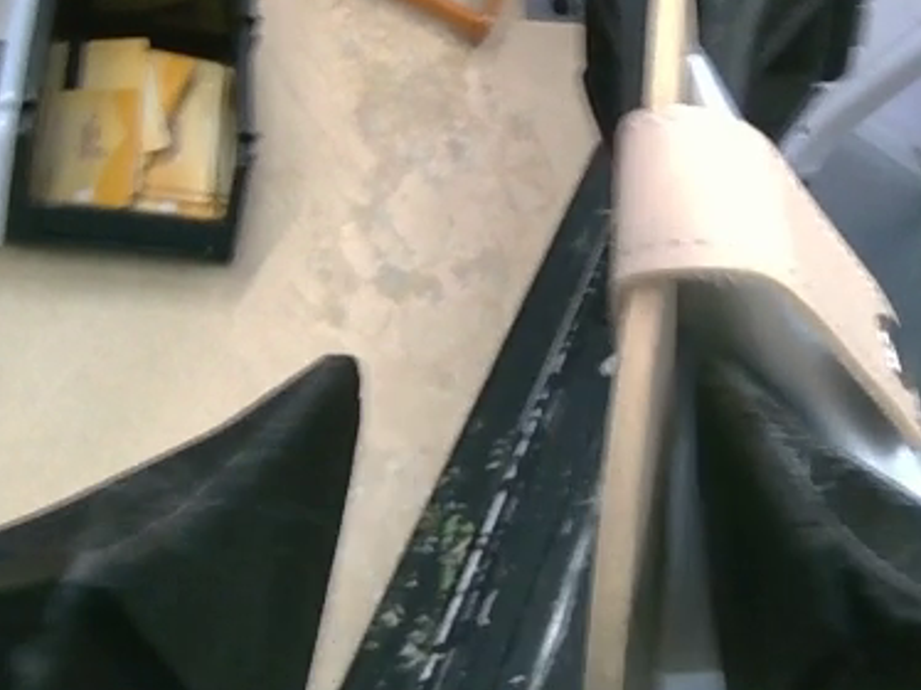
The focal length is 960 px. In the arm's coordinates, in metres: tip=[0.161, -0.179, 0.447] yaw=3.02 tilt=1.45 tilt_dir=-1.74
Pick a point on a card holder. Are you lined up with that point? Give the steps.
Card holder: pixel (715, 195)
Going straight down, the gripper lands at: (530, 379)
Error right in the image ≈ 0.000 m
Error up in the image ≈ -0.002 m
Image right, in the arm's axes = (cos(yaw), sin(yaw)) = (cos(3.02), sin(3.02)) = (-0.993, 0.121)
Image up, in the arm's axes = (-sin(yaw), cos(yaw)) = (-0.121, -0.993)
Move = error right × image right + error up × image up = 0.000 × (-0.993, 0.121) + (-0.002) × (-0.121, -0.993) = (0.000, 0.002) m
Target = tip + move = (0.161, -0.179) + (0.000, 0.002) = (0.161, -0.177) m
Length of the move = √(0.000² + 0.002²) = 0.002 m
Lined up (within 0.02 m)? 0.002 < 0.02, so yes
